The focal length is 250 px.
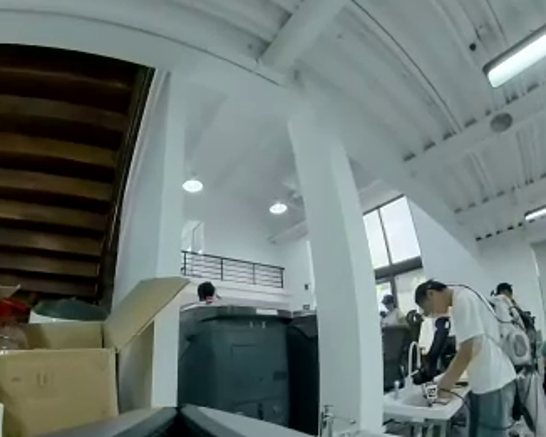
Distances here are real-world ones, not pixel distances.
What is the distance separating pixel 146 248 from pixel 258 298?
16.543 ft

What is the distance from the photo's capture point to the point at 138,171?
1.806m

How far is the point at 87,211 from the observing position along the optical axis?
5.587ft

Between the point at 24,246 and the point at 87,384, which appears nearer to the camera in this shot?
the point at 87,384

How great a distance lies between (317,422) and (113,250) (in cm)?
225.3

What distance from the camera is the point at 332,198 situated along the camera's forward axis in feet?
4.661

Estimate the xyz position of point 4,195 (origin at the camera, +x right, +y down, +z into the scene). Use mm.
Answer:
(-1961, -338, 1266)

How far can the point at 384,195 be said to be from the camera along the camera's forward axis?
273.75 inches

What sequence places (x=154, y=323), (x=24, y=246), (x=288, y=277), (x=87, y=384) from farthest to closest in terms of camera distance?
(x=288, y=277) > (x=24, y=246) > (x=154, y=323) > (x=87, y=384)

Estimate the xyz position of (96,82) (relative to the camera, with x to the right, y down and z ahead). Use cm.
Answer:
(-99.0, -91.9, 129.9)

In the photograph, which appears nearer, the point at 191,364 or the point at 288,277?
the point at 191,364

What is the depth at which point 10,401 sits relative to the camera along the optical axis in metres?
0.240

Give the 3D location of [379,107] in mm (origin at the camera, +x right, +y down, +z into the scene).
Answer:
(904, -923, 2200)

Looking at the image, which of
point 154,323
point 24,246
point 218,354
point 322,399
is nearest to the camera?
point 154,323

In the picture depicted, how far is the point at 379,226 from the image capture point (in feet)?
23.375

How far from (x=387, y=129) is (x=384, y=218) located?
509.1 centimetres

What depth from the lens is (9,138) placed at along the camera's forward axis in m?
1.152

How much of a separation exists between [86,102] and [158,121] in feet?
1.877

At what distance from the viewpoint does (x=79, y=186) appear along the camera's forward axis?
1544mm

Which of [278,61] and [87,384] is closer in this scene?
[87,384]

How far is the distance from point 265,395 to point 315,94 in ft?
6.291

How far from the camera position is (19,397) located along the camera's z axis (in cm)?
25.5

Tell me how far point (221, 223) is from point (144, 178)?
4.577 m
